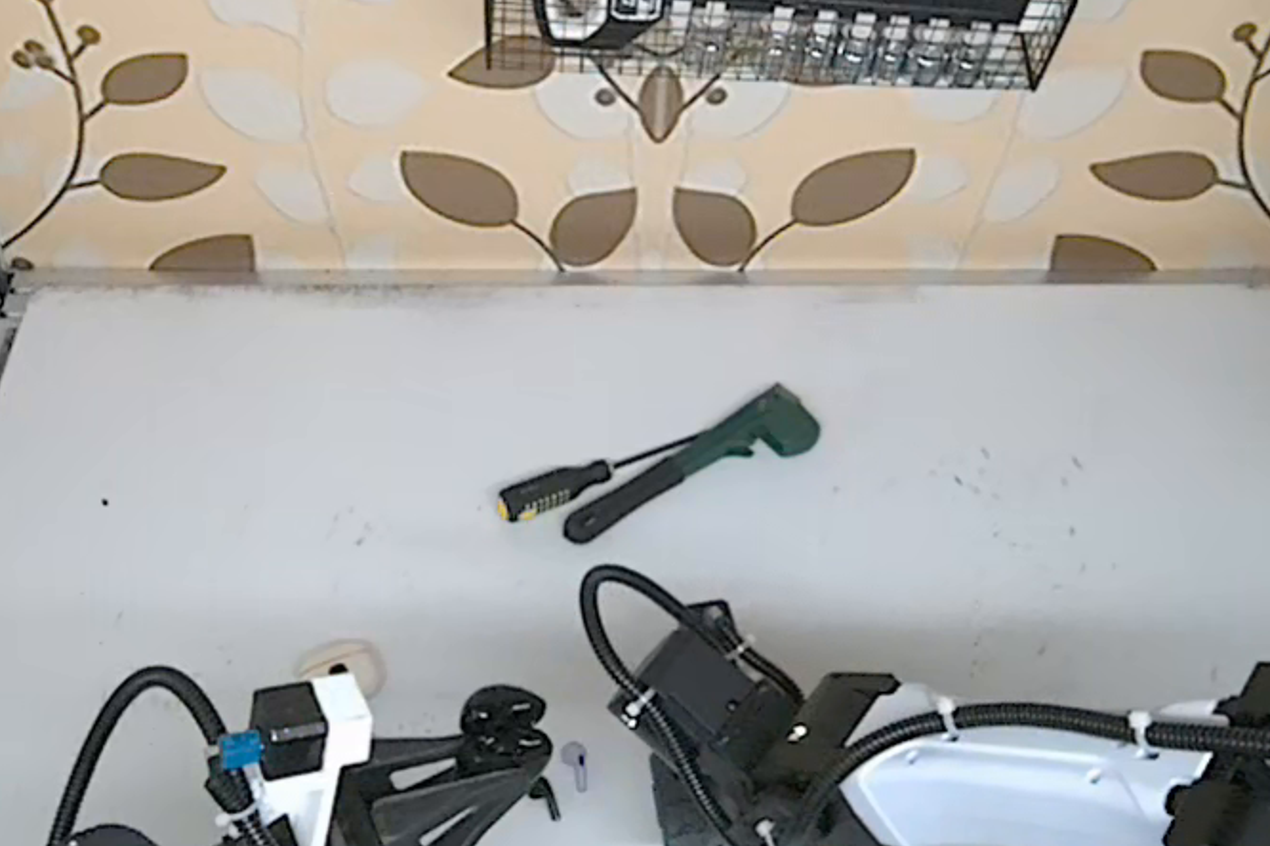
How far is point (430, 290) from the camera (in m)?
1.22
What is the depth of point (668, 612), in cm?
82.1
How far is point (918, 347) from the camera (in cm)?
121.7
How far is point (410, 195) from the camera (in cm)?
119.5
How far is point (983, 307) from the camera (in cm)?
121.6
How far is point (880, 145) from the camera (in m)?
1.16
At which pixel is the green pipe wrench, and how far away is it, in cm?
(778, 422), 110.9 cm
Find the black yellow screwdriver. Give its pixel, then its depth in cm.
(527, 496), 105.2 cm
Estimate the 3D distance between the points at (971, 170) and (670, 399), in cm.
32.2
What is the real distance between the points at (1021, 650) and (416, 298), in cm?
57.2
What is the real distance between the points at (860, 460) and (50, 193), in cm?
71.7
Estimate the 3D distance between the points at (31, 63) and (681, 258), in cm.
55.9
